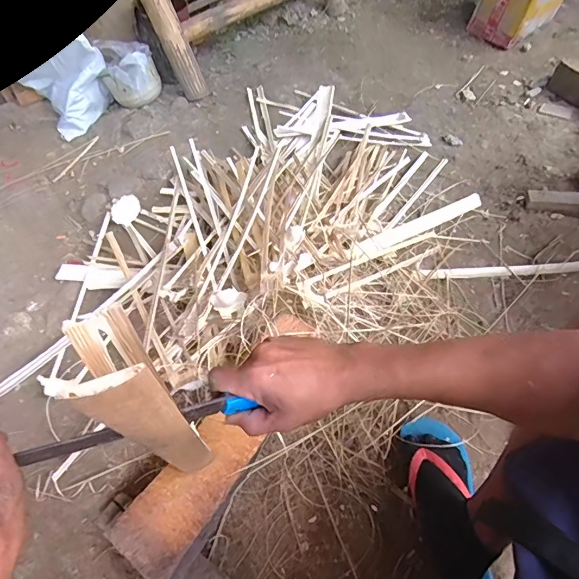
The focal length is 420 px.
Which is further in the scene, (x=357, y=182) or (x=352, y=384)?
(x=357, y=182)

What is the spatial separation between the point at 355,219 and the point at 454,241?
29.3 cm

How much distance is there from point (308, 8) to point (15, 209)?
139.6 cm

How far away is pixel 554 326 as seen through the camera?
93.6cm

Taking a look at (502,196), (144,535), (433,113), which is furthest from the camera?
(433,113)

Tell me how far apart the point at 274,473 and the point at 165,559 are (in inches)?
8.86

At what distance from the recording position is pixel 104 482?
71.4 centimetres

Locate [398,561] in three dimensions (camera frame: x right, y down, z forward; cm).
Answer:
(16.5, 41.1, 64.0)

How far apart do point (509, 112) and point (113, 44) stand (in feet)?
4.403

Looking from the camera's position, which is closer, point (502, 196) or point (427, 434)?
point (427, 434)

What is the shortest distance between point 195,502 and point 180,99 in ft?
4.226

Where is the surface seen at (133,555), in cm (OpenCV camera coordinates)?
(-19.6, 33.5, 53.3)

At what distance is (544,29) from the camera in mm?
1691

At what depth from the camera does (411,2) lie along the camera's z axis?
1954mm

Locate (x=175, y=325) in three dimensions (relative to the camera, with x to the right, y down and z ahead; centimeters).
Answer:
(-21.9, 6.8, 80.9)

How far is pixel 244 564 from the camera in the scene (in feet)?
2.084

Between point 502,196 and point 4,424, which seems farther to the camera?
point 502,196

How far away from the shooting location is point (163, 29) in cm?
128.9

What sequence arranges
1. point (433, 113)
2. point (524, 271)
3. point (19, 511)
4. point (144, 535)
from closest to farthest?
point (19, 511), point (144, 535), point (524, 271), point (433, 113)

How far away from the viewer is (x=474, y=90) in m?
1.593

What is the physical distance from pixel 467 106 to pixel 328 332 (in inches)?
48.71

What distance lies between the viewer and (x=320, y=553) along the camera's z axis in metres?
0.642

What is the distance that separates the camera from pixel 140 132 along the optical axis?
1.331 metres
